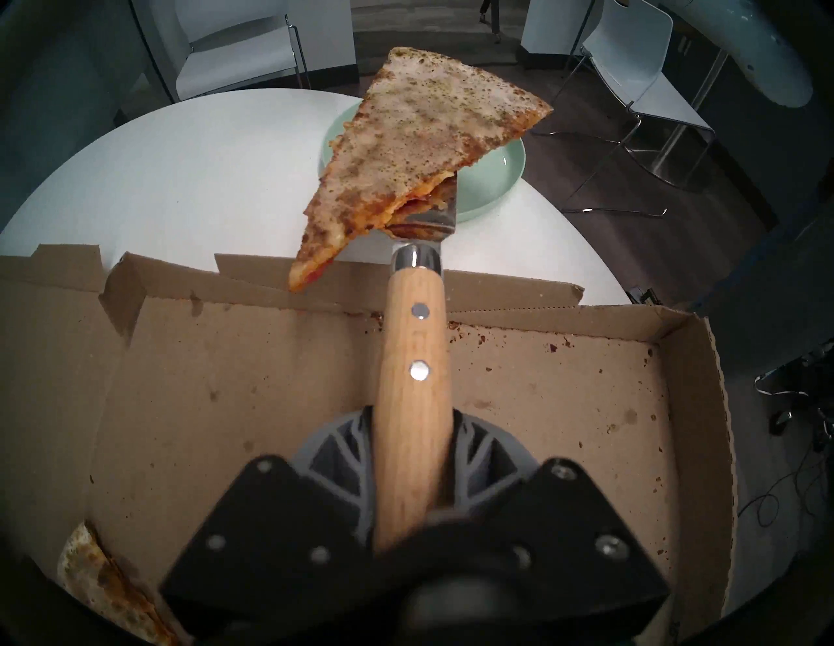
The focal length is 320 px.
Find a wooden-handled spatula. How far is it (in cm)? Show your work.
Pixel: (413, 361)
Edges: (381, 363), (448, 364)
Span in the image = √((448 − 381)² + (364 − 363)²) = 67 px
Actual span ≈ 2.5 cm
Distance = focal length × actual span ÷ span in the image = 320 × 2.5 ÷ 67 = 11.9 cm
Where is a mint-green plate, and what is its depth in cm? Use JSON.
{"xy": [497, 171], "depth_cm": 28.3}
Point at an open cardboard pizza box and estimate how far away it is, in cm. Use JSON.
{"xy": [564, 396], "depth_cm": 20.3}
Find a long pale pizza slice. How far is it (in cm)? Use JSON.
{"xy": [405, 140], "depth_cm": 15.4}
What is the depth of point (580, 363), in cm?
21.2
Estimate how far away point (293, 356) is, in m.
0.21
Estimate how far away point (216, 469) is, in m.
0.18
